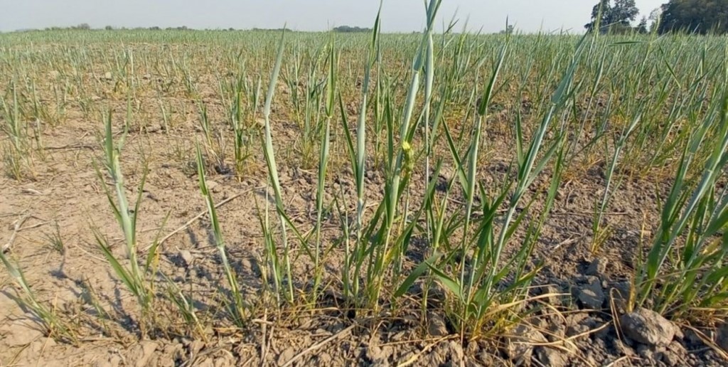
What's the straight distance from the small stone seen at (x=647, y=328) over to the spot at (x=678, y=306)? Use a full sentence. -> Measured in 3D, the distance from the small stone seen at (x=647, y=328) to the spot at (x=678, y=306) is 4.7 cm.
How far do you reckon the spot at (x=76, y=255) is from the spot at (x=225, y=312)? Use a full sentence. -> A straight line from the spot at (x=76, y=255) to the spot at (x=225, y=312) would be 25.8 cm long.
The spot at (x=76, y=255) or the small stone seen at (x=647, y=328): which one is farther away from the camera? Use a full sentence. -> Of the spot at (x=76, y=255) and the small stone seen at (x=647, y=328), the more remote from the camera is the spot at (x=76, y=255).
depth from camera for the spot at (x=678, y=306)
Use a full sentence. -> The spot at (x=678, y=306) appears at a camera distance of 45.3 cm.
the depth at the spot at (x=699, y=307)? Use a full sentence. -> In this image, the depth of the spot at (x=699, y=307) is roughly 45.1 cm.
